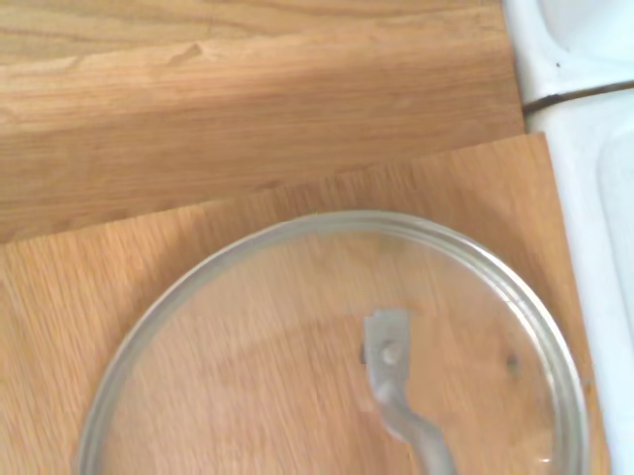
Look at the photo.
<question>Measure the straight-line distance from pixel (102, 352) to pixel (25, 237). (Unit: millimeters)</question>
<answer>44 millimeters</answer>
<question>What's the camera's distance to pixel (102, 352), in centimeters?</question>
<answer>18.1 centimeters</answer>
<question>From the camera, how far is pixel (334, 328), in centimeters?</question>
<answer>19.8 centimeters</answer>
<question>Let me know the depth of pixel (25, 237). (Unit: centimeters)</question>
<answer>18.8 centimeters</answer>
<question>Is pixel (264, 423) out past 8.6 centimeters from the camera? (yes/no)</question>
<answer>yes</answer>
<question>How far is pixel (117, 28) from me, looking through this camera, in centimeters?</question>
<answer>20.0 centimeters</answer>
